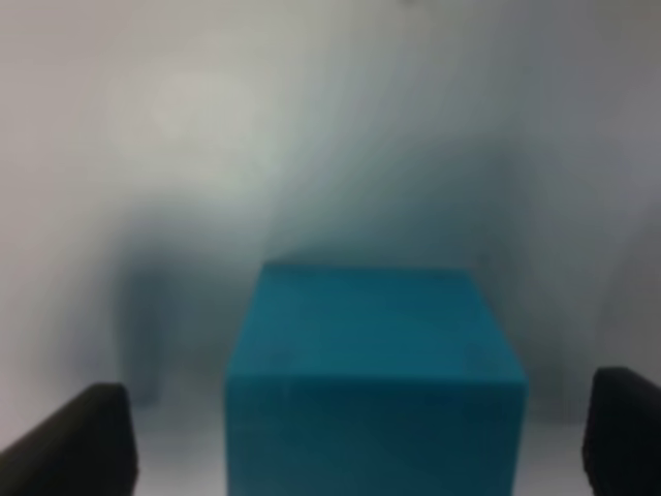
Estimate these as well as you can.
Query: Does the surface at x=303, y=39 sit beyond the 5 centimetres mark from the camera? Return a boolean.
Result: true
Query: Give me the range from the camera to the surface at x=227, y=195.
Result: Roughly 12.2 centimetres.
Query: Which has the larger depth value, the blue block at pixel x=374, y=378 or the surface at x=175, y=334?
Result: Farther: the surface at x=175, y=334
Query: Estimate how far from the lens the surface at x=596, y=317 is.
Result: I'd estimate 13.0 centimetres.
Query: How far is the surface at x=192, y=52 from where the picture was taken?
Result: Looks like 11.3 centimetres.
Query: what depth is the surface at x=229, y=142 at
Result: Somewhere near 11.8 centimetres.
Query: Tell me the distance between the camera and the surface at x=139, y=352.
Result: The surface at x=139, y=352 sits about 13.3 centimetres away.
